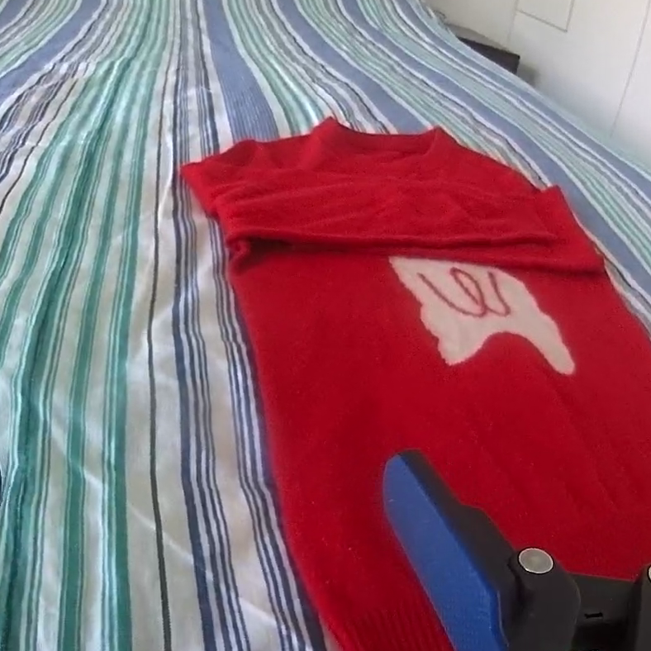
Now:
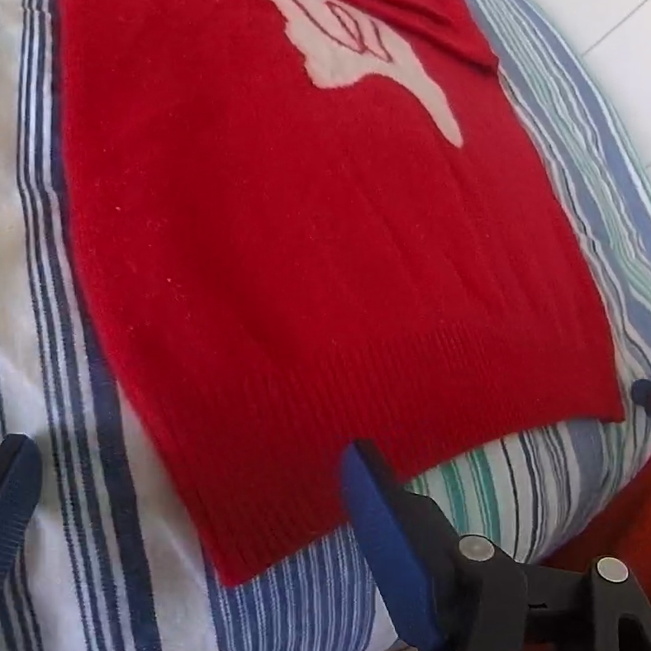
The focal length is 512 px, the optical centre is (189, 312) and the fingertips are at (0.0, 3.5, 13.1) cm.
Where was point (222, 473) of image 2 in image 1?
out of view
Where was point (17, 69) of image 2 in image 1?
[229, 398]
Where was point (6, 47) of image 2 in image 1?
[218, 380]
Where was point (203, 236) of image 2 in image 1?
[371, 513]
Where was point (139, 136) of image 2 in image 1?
[322, 444]
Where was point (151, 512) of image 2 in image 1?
out of view
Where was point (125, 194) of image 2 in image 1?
[316, 491]
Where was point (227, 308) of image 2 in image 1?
[390, 560]
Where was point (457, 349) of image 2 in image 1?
[567, 554]
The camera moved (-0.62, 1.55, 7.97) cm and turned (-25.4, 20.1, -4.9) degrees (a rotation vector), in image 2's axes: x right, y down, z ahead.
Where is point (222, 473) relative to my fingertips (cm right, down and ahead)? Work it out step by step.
Same point in image 1: out of view, so can't triangulate
Estimated depth ≈ 12.5 cm
Right of the camera ≈ 0.8 cm
Down from the camera ≈ 4.1 cm
From the fingertips = (right, down, depth) - fingertips = (0.8, 4.1, 12.5) - (0.0, 3.5, 13.1) = (0.8, 0.6, -0.6) cm
Between the fingers? yes
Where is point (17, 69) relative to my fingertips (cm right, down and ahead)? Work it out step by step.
Same point in image 1: (229, 398)
Lens distortion: too large to triangulate
Estimated depth ≈ 16.1 cm
Right of the camera ≈ -6.1 cm
Down from the camera ≈ -8.7 cm
From the fingertips = (right, down, depth) - fingertips = (-6.1, -8.7, 16.1) - (0.0, 3.5, 13.1) = (-6.1, -12.2, 3.0) cm
Between the fingers? no
